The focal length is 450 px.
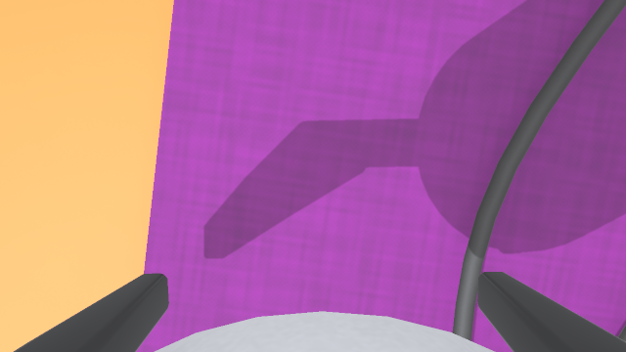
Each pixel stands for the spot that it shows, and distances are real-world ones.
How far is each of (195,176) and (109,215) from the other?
0.03m

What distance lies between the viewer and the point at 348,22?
0.490 ft

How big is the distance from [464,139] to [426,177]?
1.8 cm

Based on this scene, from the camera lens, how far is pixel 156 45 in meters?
0.15

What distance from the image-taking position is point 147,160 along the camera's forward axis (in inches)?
6.16

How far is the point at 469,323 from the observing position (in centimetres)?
15.3

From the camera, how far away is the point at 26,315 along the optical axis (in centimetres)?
16.2

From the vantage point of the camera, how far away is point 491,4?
0.15 metres

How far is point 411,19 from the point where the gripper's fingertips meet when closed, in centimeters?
9.1

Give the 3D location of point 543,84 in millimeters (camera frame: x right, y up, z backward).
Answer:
(77, 30, -151)

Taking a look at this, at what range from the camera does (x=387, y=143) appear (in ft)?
0.50

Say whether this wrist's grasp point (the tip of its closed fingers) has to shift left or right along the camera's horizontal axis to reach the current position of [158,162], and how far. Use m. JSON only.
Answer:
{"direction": "left", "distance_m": 0.055}

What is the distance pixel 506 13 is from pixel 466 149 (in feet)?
0.15

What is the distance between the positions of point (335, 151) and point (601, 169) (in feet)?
0.30

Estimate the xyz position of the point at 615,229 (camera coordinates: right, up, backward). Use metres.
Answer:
(0.104, -0.018, -0.156)

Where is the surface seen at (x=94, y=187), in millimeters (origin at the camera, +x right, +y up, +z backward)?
(-76, -4, -157)

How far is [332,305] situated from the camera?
0.16 meters

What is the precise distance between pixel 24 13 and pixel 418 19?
0.13 m

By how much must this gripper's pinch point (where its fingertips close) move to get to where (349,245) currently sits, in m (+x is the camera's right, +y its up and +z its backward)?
(0.010, 0.010, -0.022)

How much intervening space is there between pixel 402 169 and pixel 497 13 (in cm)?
6.0

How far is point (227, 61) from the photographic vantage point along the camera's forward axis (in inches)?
5.92
